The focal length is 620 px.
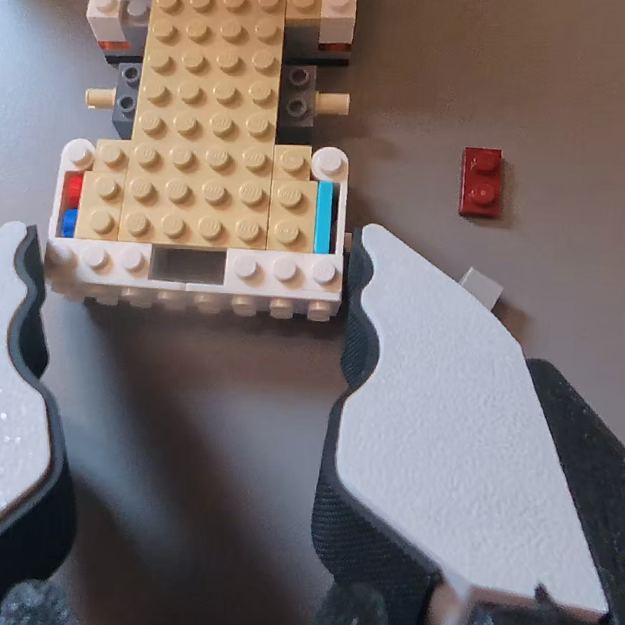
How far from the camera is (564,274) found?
15.1 centimetres

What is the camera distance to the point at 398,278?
4.42 inches

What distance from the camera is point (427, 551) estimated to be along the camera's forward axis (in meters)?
0.070

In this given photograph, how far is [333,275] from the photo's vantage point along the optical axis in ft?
0.415

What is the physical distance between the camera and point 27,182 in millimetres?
149

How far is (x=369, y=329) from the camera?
101 millimetres

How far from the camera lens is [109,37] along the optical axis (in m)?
0.145

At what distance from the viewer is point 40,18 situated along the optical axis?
159 millimetres

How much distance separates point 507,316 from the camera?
0.149 metres

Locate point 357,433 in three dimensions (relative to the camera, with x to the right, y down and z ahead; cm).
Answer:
(0.4, 1.5, 8.2)
